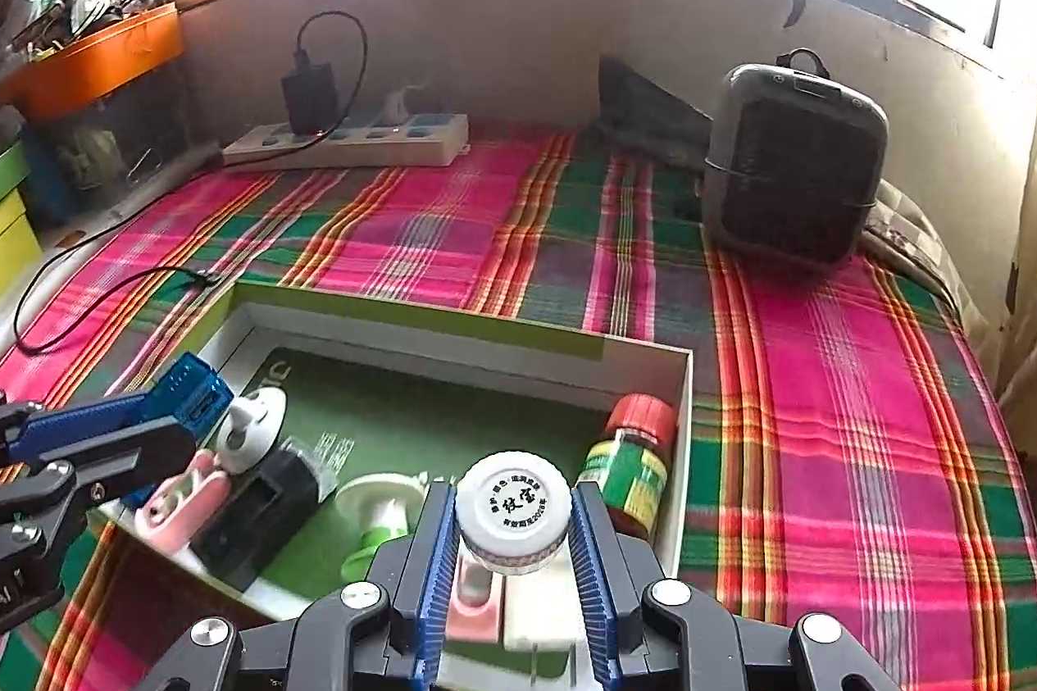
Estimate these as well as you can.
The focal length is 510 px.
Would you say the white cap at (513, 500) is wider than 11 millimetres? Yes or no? Yes.
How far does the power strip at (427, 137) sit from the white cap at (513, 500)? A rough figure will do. ~381 millimetres.
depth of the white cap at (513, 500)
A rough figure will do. ~112 millimetres.
